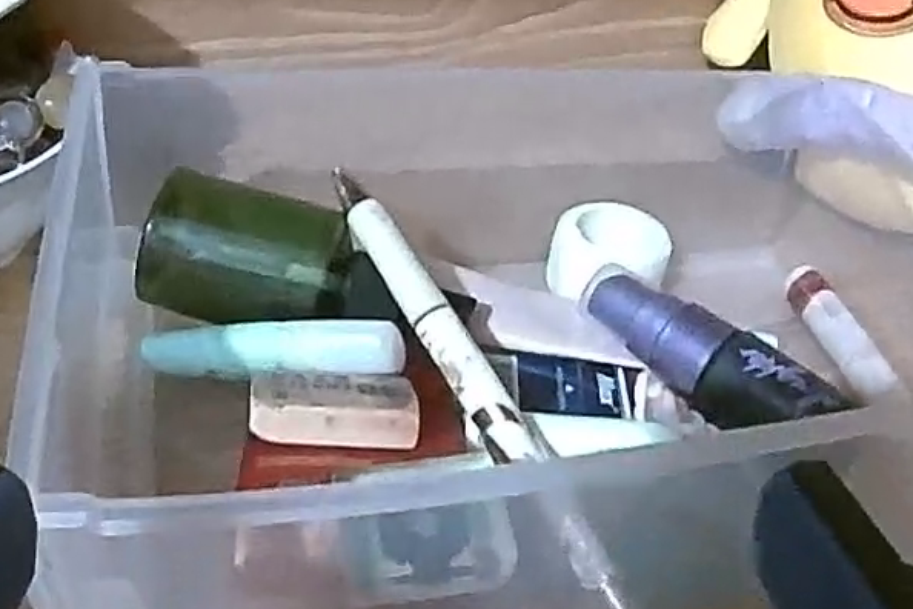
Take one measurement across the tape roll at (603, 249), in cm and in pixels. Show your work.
Physical span ~ 4.2 cm
Edge pixels: (547, 252), (672, 252)
Span in pixels = 672 - 547 = 125 px
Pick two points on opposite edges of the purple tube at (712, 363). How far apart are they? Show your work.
Physical span ~ 2.5 cm
Edge pixels: (690, 408), (732, 324)
Span in pixels = sqrt((732 - 690)**2 + (408 - 324)**2) = 94 px
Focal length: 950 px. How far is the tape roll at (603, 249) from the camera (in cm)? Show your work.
Distance = focal length * physical span / span in pixels = 950 * 4.2 / 125 = 31.9 cm
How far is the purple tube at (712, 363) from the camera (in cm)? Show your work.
Distance = focal length * physical span / span in pixels = 950 * 2.5 / 94 = 25.3 cm
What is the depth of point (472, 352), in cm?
24.2
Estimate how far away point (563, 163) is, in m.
0.315
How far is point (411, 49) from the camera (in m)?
0.397
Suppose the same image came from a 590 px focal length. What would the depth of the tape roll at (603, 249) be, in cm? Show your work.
Distance = focal length * physical span / span in pixels = 590 * 4.2 / 125 = 19.8 cm
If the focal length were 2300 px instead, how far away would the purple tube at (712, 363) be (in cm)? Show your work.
Distance = focal length * physical span / span in pixels = 2300 * 2.5 / 94 = 61.2 cm
